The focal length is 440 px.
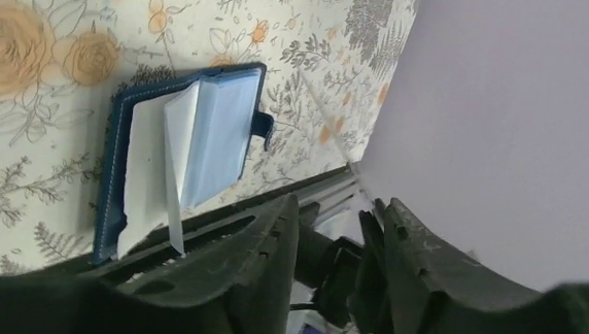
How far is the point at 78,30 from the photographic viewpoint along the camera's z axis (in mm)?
208

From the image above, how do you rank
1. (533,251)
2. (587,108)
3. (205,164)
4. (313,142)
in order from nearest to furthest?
1. (205,164)
2. (313,142)
3. (587,108)
4. (533,251)

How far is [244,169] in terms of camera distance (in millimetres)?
407

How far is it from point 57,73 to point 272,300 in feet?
0.532

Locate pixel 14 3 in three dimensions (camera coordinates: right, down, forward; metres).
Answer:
(-0.107, -0.063, 0.180)

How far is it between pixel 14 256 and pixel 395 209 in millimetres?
198

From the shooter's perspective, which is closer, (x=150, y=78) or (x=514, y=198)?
(x=150, y=78)

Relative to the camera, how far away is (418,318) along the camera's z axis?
0.273 feet

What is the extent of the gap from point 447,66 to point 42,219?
2.154ft

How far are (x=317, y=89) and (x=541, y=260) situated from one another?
0.511 m

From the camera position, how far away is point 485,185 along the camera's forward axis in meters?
0.730

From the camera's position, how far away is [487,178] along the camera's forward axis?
726 millimetres

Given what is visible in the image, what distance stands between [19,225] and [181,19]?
0.442 feet

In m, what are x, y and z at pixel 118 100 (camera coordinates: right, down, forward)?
(-0.084, -0.032, 0.223)

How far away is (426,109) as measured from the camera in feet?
2.470

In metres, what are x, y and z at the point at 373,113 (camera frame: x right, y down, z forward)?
(0.133, -0.089, 0.727)

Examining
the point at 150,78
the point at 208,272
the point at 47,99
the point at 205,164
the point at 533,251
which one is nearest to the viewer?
the point at 208,272

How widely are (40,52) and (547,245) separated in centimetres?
74.9

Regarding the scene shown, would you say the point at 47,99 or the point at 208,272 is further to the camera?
the point at 47,99

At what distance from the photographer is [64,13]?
0.199 meters

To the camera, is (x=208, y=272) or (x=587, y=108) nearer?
(x=208, y=272)

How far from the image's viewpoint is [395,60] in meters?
0.723

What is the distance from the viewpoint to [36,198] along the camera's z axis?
0.228 metres
